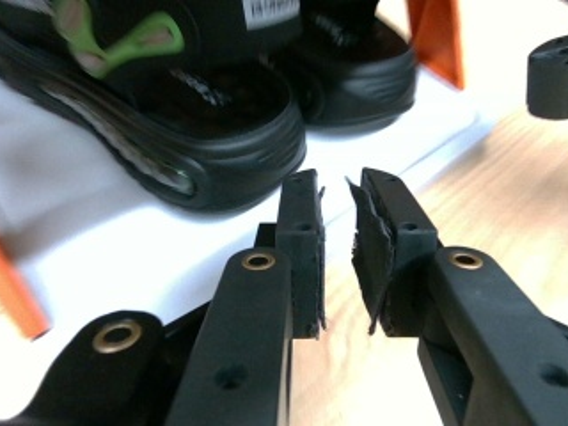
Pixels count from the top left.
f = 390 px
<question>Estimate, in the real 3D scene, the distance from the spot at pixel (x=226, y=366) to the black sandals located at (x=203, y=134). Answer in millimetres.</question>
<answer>Around 103mm.</answer>
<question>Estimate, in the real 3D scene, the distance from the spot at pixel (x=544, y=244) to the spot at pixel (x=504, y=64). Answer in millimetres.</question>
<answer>Around 182mm.</answer>
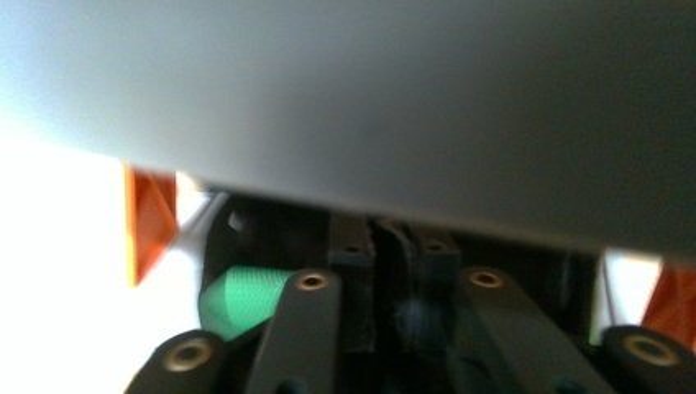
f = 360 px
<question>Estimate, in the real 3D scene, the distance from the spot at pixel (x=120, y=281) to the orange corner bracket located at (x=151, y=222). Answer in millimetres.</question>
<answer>Around 36mm.</answer>
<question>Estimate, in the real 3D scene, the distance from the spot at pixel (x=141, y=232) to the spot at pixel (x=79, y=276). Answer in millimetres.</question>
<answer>Around 60mm.</answer>
